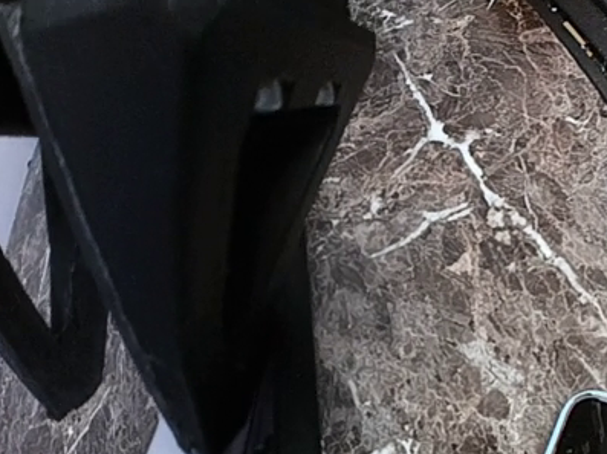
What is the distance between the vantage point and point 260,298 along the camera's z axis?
8.8cm

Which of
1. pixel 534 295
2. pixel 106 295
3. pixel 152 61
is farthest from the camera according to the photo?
pixel 534 295

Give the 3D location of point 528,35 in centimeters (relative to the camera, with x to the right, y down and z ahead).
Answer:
(16.6, -14.1, 34.7)

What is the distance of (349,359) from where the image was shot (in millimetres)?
303

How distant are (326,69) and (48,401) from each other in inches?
3.36

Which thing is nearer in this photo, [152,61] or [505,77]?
[152,61]

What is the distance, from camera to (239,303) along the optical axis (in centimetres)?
8.7

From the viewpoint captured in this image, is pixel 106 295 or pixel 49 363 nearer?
pixel 106 295

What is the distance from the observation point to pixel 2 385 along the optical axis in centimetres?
50.4

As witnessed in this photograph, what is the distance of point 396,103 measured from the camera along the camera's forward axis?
0.387 metres

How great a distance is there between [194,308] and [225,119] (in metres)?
0.025

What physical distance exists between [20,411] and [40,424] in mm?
47

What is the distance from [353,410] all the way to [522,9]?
31.8cm

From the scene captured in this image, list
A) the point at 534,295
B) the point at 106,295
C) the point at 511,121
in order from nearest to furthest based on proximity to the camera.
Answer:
the point at 106,295
the point at 534,295
the point at 511,121

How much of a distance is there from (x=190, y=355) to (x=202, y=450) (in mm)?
27

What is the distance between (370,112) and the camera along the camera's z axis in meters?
0.397

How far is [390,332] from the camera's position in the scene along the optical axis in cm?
29.8

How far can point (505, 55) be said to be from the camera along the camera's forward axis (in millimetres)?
350

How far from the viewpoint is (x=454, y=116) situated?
0.350 meters

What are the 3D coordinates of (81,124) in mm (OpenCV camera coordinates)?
(-22, -10, 48)

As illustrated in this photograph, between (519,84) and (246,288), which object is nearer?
(246,288)

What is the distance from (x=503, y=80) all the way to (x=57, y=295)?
0.328m

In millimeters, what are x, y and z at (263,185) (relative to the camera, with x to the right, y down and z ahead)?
(-7, -7, 90)
